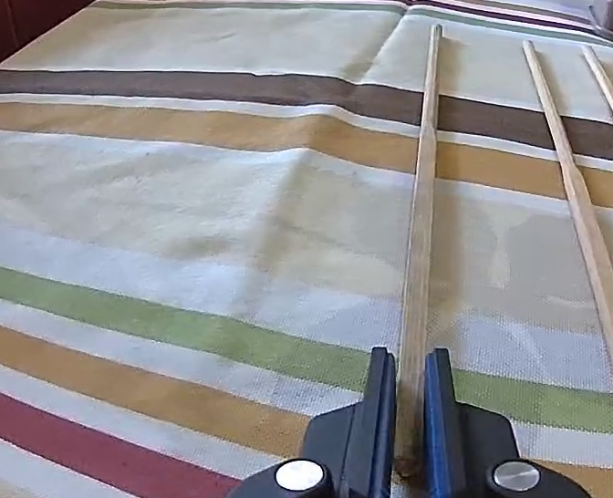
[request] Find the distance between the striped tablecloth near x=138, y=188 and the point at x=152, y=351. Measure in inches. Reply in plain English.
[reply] Taking depth into account, the striped tablecloth near x=138, y=188 and the point at x=152, y=351 are 2.9 inches apart.
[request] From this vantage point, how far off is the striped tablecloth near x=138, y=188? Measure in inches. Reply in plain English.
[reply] The camera depth at the striped tablecloth near x=138, y=188 is 7.8 inches.
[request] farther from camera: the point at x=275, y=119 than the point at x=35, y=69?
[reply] No.
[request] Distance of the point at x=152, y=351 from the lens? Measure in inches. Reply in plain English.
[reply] In camera coordinates, the point at x=152, y=351 has a depth of 5.7 inches.
